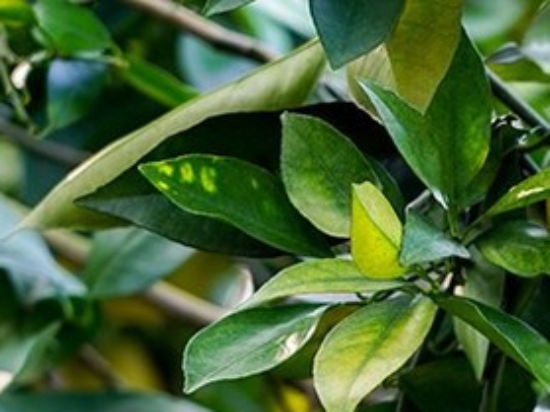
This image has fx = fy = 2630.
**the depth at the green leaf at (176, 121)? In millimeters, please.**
Somewhere near 842 mm.

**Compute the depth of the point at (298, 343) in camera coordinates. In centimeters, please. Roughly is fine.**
The camera is 78 cm from the point at (298, 343).

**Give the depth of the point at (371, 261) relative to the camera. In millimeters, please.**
763 mm, roughly.

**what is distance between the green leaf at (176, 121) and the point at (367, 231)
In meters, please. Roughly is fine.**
0.12 m

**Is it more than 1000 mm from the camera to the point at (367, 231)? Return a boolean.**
false

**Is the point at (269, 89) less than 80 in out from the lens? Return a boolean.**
true

